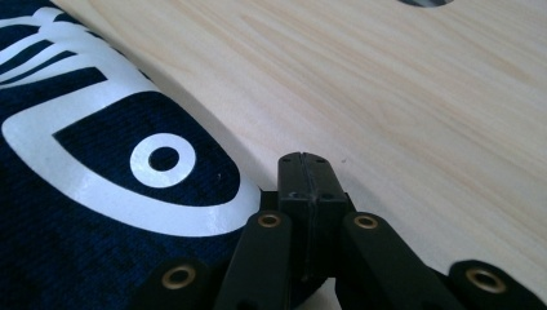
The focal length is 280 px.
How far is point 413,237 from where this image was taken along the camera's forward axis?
0.381ft

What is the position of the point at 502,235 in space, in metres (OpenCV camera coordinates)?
(0.095, 0.033, 0.115)

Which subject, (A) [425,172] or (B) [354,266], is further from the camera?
(A) [425,172]

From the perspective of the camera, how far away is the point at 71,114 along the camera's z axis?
0.299 ft

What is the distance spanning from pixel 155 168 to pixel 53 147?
0.030 m

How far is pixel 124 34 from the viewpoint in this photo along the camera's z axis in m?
0.169

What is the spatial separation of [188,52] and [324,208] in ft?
0.423

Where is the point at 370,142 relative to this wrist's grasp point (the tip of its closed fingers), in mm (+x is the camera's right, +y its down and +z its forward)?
(38, -12, 22)

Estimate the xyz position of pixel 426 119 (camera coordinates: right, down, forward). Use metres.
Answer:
(0.076, -0.017, 0.138)

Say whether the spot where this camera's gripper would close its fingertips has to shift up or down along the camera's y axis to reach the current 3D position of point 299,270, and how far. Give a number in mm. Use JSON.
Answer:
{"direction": "down", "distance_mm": 26}

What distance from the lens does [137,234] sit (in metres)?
0.081

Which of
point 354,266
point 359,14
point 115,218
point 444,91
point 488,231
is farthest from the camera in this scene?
point 359,14

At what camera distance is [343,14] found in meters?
0.168

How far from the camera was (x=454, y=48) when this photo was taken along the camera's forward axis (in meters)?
0.155

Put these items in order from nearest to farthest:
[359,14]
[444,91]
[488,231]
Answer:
[488,231] → [444,91] → [359,14]

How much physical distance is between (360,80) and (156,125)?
0.105 meters

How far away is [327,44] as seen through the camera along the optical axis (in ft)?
0.522

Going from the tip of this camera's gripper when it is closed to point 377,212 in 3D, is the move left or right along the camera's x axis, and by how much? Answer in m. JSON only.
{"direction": "right", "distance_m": 0.036}

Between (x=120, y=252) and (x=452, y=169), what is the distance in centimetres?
13.5

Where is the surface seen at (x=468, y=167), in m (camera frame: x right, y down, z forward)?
(0.089, 0.006, 0.127)

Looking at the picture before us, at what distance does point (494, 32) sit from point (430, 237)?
12.7 cm

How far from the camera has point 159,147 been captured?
95 mm

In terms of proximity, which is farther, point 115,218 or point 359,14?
point 359,14

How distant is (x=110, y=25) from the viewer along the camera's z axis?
17.3 cm

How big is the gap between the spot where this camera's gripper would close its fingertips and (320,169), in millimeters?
22

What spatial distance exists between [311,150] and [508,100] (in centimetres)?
10.4
